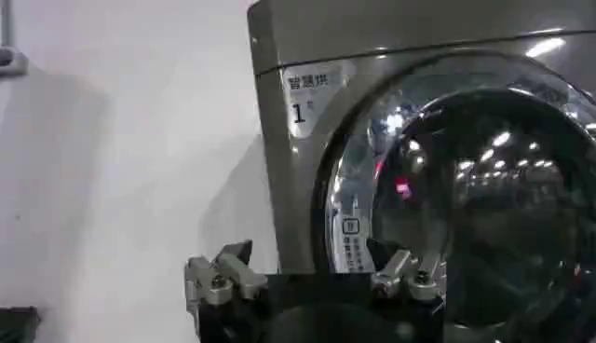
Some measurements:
The spot at (421, 214) or the spot at (41, 106), farther from camera?
Answer: The spot at (41, 106)
the camera and the spot at (502, 303) more than 30cm apart? (yes/no)
Answer: Yes
Depth estimate for the spot at (237, 159), please.
Answer: 121.9cm
